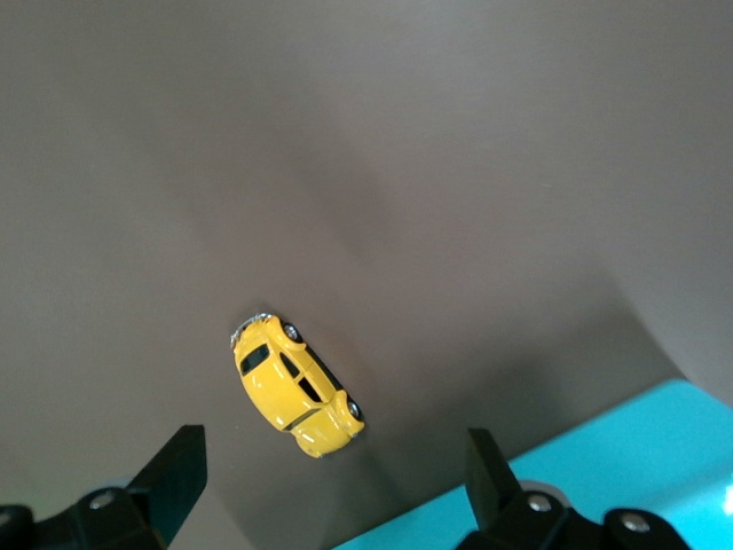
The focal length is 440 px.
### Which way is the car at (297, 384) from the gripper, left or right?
left

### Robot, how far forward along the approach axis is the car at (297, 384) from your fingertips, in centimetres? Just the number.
10.9

